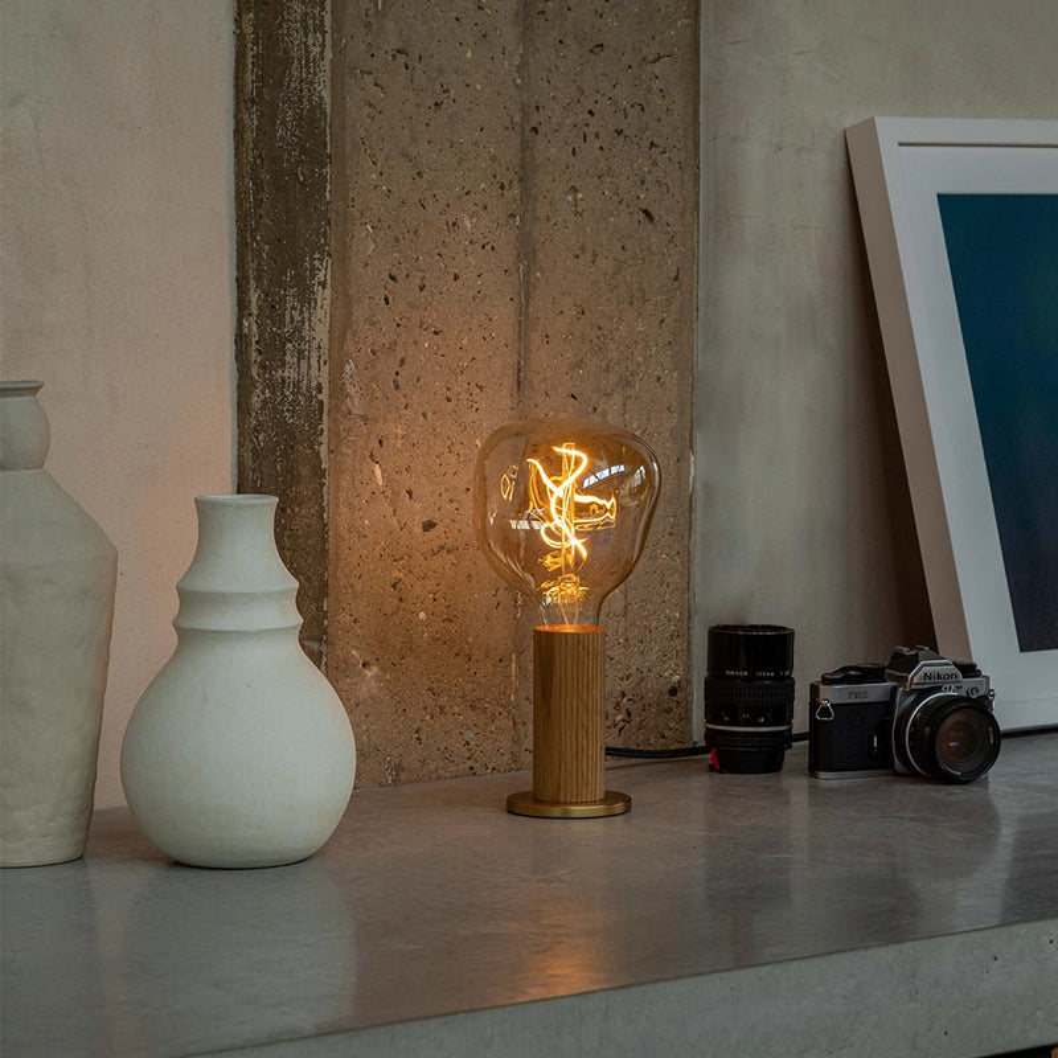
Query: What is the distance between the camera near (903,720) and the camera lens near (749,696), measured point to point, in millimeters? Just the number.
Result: 123
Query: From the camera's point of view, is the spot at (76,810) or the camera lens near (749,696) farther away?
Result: camera lens near (749,696)
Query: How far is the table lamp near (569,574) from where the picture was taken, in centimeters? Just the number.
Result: 186.4
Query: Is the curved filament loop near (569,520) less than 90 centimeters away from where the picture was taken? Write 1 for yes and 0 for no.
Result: 0
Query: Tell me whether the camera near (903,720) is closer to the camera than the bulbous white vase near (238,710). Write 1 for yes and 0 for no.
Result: 0
